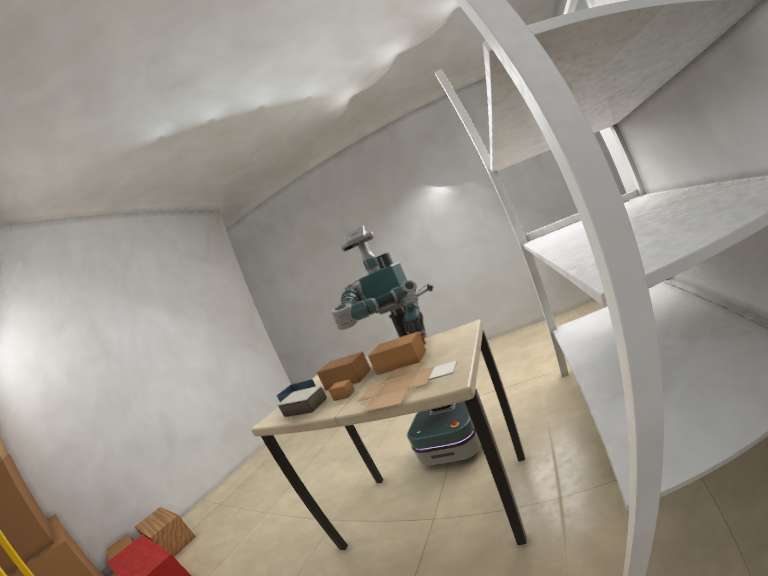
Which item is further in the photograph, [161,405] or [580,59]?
[161,405]

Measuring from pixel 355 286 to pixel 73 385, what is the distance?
2.264 meters

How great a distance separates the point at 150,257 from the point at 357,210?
232.9 centimetres

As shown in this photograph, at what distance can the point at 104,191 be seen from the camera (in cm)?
180.7

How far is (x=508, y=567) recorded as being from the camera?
2.593 feet

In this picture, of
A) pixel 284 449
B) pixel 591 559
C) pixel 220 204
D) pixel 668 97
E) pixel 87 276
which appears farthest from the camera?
pixel 220 204

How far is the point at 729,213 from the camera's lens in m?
0.440

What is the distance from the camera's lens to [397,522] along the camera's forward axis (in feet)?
4.244

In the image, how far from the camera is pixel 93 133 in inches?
48.01

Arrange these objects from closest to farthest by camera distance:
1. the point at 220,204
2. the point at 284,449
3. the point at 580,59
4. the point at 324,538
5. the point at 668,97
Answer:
the point at 580,59 < the point at 668,97 < the point at 324,538 < the point at 284,449 < the point at 220,204

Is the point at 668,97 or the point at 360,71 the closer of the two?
the point at 668,97

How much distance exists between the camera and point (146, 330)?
2.240m

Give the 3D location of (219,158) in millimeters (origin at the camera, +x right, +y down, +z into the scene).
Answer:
(-1483, -1167, 2444)

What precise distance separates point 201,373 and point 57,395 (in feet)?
4.711

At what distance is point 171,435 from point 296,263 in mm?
2594

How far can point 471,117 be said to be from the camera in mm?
2993

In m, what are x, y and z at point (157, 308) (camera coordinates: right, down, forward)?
(-2.085, 0.189, 2.415)

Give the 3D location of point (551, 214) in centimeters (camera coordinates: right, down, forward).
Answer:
(173.8, -76.3, 293.2)

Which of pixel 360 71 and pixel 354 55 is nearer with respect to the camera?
pixel 354 55

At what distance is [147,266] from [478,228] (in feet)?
11.008

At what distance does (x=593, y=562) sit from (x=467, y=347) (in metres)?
0.960

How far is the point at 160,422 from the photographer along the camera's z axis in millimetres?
2039

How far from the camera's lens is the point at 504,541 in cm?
92.7
